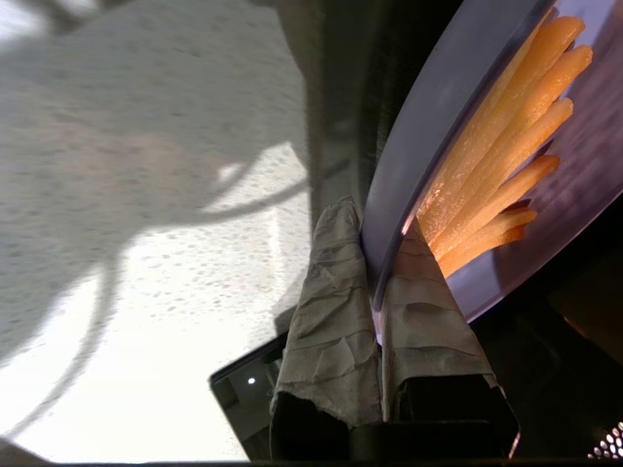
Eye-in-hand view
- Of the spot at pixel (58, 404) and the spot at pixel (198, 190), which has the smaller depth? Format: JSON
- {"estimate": "spot at pixel (198, 190)"}
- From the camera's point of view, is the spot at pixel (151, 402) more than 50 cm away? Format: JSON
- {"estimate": false}
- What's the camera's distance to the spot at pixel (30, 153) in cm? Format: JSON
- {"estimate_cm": 14.0}
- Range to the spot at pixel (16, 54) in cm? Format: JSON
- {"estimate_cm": 12.1}
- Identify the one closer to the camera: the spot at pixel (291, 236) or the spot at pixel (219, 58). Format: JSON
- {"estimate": "spot at pixel (219, 58)"}
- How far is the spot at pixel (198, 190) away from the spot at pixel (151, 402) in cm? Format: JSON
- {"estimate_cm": 16.6}
